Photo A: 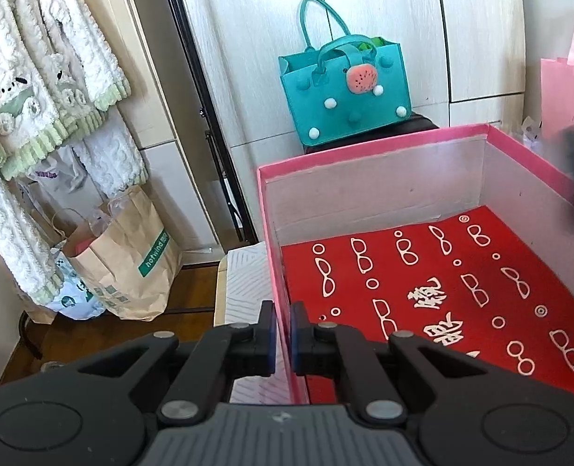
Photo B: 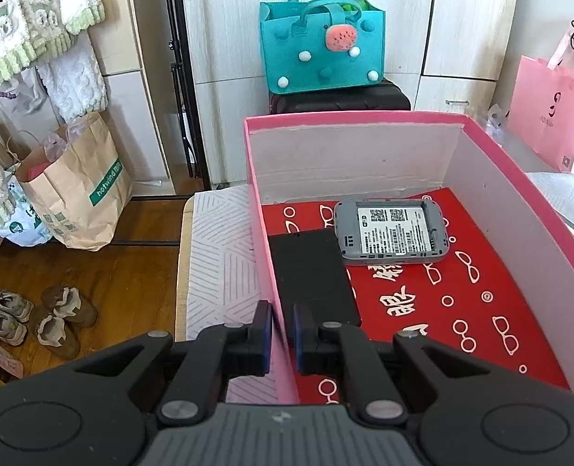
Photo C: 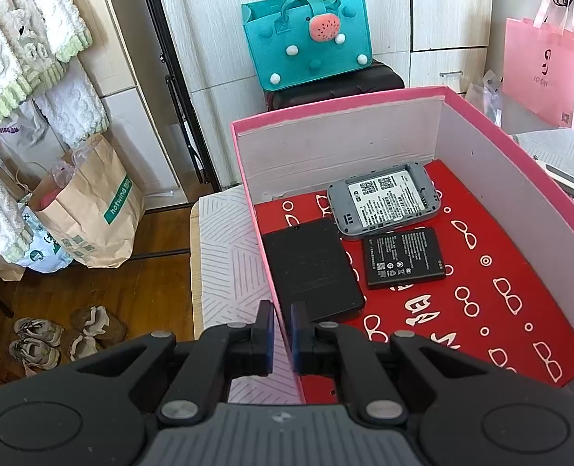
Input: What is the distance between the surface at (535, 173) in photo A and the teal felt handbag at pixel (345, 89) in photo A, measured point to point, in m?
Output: approximately 0.618 meters
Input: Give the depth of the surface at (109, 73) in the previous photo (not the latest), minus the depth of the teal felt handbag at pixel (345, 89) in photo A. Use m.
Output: 0.171 meters
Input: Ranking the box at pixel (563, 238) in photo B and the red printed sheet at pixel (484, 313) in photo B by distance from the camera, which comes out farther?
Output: the red printed sheet
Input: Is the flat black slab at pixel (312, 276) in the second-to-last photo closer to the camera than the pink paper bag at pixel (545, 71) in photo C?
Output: yes
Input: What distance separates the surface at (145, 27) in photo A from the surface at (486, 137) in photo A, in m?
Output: approximately 1.014 meters
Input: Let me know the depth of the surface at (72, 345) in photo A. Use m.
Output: approximately 1.152 meters
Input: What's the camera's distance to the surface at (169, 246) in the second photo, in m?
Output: approximately 1.141 meters
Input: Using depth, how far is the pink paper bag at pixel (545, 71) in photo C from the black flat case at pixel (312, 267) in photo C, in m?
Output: approximately 0.962 meters
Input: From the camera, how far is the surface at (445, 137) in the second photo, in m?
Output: approximately 0.295 meters
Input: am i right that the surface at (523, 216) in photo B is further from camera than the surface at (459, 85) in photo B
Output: no
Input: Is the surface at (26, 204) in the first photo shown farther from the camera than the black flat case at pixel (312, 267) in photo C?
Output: yes
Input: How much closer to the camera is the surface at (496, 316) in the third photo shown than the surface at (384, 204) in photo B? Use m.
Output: 0.077 meters
